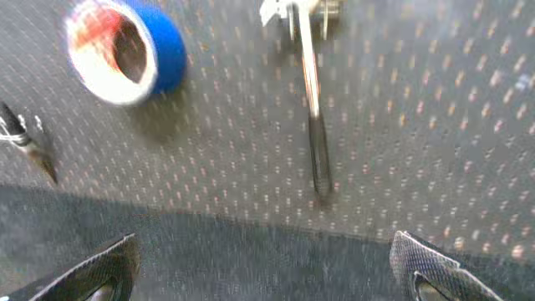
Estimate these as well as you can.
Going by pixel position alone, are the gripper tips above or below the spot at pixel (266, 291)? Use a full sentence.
The gripper tips appear above the spot at pixel (266, 291) in the camera image.
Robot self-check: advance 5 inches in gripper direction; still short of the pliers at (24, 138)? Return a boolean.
True
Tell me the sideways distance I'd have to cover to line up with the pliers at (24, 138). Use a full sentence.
Seen from the wrist camera, the pliers at (24, 138) is offset from the fingertips by 32.4 centimeters left.
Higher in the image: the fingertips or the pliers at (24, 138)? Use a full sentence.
The pliers at (24, 138) is higher in the image.
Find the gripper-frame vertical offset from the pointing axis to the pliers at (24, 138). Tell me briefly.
The gripper should go 7.9 centimeters down.
